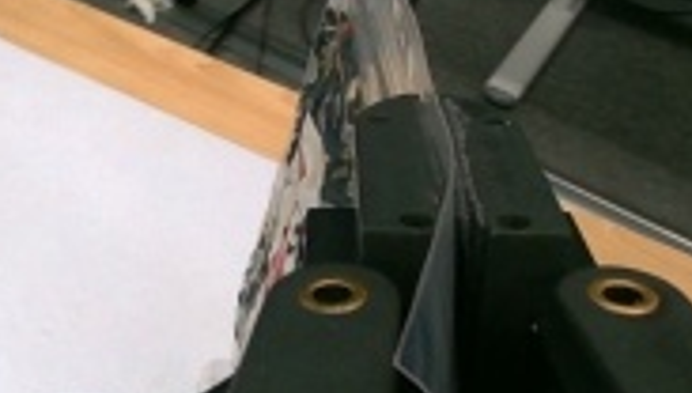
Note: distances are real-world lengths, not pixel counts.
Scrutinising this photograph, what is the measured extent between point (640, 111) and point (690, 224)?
269 mm

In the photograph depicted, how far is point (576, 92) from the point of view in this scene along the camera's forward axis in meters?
1.545

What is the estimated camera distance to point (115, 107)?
0.569 meters

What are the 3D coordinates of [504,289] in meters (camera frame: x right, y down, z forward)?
(0.016, 0.009, 0.081)

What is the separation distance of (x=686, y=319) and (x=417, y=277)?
1.00 inches

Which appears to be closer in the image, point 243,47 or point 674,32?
point 243,47

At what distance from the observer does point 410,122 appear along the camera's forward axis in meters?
0.106

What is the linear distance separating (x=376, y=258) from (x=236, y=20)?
158.4cm

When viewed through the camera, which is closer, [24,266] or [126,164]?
[24,266]

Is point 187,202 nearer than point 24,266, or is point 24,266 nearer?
point 24,266

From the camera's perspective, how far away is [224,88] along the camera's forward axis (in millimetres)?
615

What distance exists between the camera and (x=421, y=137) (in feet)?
0.329

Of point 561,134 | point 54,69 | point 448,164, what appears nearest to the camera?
point 448,164

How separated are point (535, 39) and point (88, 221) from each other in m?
1.273

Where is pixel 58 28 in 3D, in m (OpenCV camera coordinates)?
(-0.226, -0.133, 0.643)

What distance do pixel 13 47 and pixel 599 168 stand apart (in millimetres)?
1076

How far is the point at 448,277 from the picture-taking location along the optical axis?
3.30 inches

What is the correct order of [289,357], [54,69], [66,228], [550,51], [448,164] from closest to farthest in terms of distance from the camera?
[289,357], [448,164], [66,228], [54,69], [550,51]

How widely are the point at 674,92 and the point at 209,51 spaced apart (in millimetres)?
899

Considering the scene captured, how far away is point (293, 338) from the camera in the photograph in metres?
0.069

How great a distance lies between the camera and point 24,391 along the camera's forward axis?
0.433 metres

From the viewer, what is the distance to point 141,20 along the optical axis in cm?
158.8

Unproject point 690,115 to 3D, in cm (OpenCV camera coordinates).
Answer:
(65.0, -15.5, 153.2)
